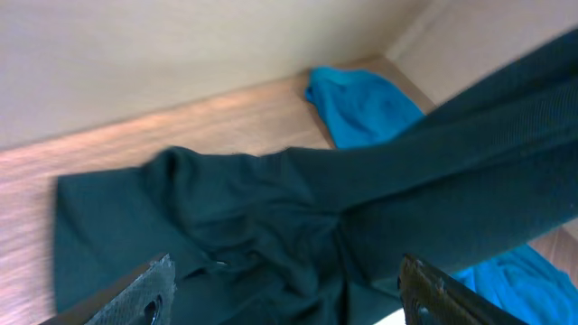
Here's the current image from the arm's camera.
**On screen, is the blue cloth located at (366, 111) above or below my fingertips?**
above

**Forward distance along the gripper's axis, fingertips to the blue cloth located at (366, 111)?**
approximately 418 mm

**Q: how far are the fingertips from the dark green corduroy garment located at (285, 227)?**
approximately 222 mm

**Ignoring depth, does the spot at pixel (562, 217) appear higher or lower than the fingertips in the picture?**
higher

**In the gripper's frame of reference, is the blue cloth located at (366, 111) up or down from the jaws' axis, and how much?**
down: 69 mm

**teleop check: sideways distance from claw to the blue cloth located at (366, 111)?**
right: 131 mm

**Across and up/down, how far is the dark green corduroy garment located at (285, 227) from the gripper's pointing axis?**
left: 4 mm, then down: 128 mm

